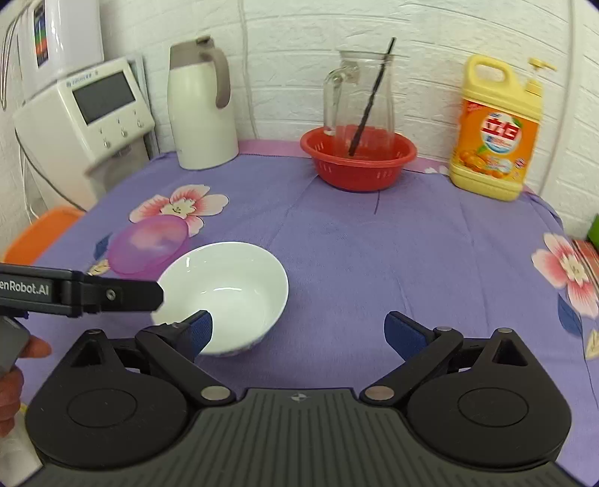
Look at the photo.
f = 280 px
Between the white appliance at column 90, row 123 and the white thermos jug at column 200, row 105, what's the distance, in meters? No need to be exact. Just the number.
0.26

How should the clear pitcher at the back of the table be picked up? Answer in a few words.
Gently, by its handle, keeping it upright.

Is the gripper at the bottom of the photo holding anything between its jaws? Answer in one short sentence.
No, its jaws are open and nothing is gripped between them.

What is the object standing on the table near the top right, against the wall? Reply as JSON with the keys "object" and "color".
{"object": "pump bottle", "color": "yellow"}

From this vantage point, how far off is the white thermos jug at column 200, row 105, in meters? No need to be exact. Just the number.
0.42

